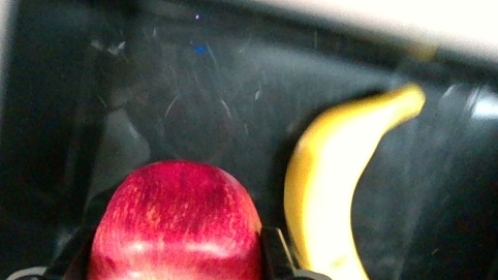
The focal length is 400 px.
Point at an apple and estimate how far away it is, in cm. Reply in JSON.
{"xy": [175, 278], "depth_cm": 12.6}
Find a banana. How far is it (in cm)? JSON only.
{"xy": [334, 152], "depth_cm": 23.2}
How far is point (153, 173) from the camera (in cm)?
15.5
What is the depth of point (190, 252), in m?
0.126
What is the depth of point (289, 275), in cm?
12.2
